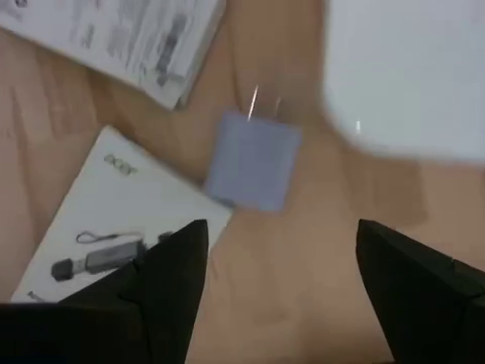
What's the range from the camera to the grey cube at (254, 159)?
18.6 centimeters
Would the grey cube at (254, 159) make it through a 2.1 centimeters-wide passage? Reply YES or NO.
NO
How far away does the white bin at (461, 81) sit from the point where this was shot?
17.7 centimeters
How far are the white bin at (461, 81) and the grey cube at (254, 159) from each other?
12.1 centimeters
